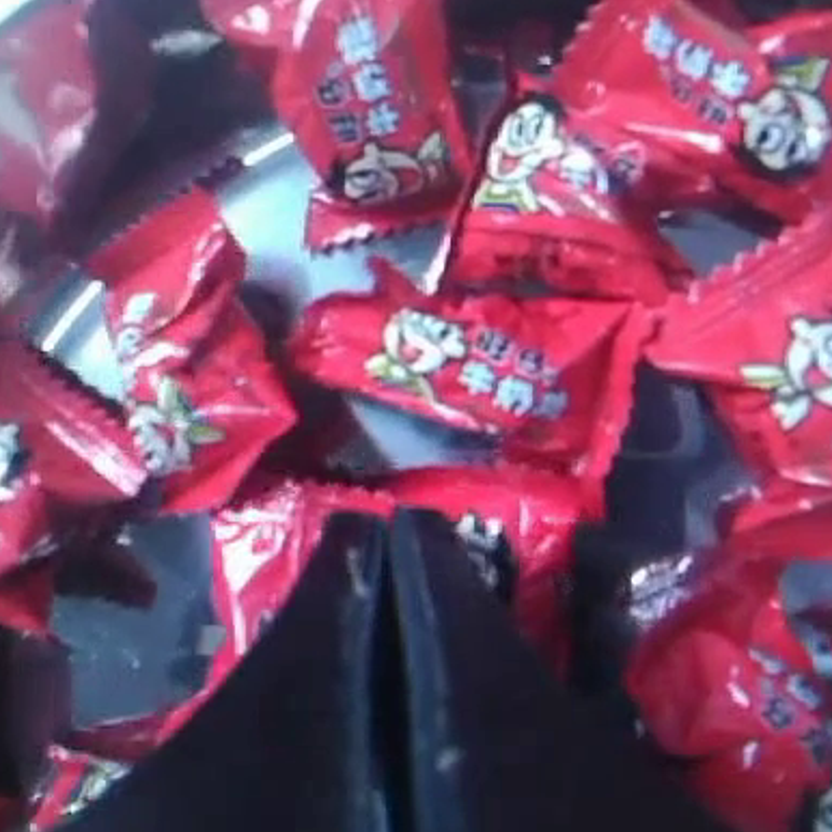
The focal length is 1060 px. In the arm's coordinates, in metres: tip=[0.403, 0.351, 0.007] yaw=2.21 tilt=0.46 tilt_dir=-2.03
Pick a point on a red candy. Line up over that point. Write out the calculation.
Red candy: pixel (494, 516)
Where the gripper would land: (403, 573)
Gap right in the picture ≈ 0.011 m
Gap up in the picture ≈ 0.008 m
Picture right, in the arm's axes = (cos(yaw), sin(yaw)) = (cos(2.21), sin(2.21)) = (-0.597, 0.803)
Picture up, in the arm's axes = (-sin(yaw), cos(yaw)) = (-0.803, -0.597)
Move = gap right * picture right + gap up * picture up = 0.011 * (-0.597, 0.803) + 0.008 * (-0.803, -0.597) = (-0.013, 0.004) m
Goal = tip + move = (0.403, 0.351) + (-0.013, 0.004) = (0.390, 0.355) m
Length of the move = sqrt((-0.013)^2 + 0.004^2) = 0.014 m
Already lined up (within 0.02 m)? 0.014 < 0.02, so yes
